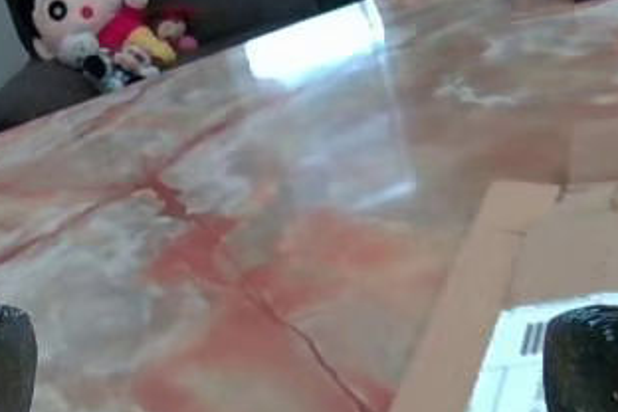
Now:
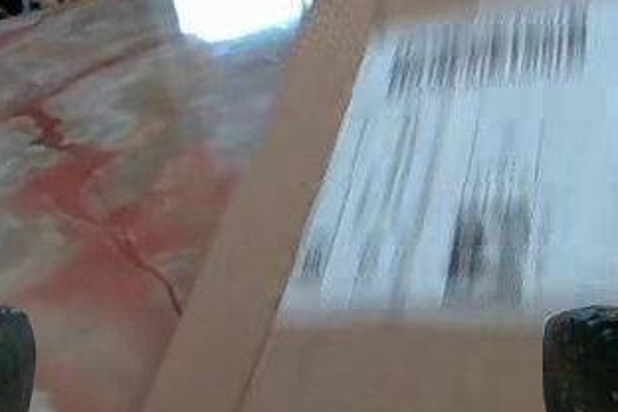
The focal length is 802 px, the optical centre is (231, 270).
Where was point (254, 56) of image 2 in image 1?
[350, 113]
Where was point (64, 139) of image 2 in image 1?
[187, 209]
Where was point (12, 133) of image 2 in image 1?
[138, 206]
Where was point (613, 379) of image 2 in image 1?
on the gripper
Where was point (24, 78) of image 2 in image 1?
[137, 151]
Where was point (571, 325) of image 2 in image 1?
on the gripper
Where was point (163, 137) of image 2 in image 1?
[278, 200]
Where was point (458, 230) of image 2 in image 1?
moved
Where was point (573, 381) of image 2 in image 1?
on the gripper
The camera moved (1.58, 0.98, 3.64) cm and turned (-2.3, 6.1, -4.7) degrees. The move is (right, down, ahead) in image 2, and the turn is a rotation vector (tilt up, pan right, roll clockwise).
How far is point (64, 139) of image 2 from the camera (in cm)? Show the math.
Match in image 1: (187, 209)
Lens distortion: small
Corrected for the turn = (187, 209) rotated by (2.3, -6.1, 4.7) degrees = (107, 169)
Shift in x = 107 - 64 = 43 px
Pixels from centre = 107 - 231 = -124 px
Depth = (focal length * move right - pixels from centre * move ahead) / shift = (802 * 1.58 - (-124) * 3.64) / 43 = (1267.16 - (-451.36)) / 43 = 1718.52 / 43 = 40.0 cm
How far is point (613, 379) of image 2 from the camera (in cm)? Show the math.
Match in image 1: it moves with the camera, so can't triangulate
Depth ≈ 8.3 cm
